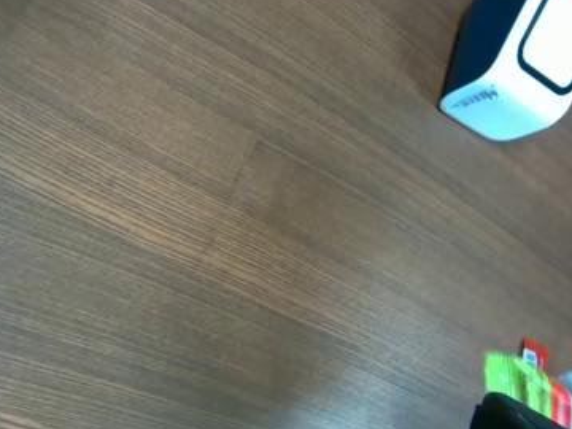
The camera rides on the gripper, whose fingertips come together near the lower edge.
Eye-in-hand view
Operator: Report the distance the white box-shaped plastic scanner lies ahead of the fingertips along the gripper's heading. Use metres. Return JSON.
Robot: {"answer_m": 0.334}
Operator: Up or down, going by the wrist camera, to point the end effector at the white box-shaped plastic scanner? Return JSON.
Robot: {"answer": "up"}
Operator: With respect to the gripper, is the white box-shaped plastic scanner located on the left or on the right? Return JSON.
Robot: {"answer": "right"}
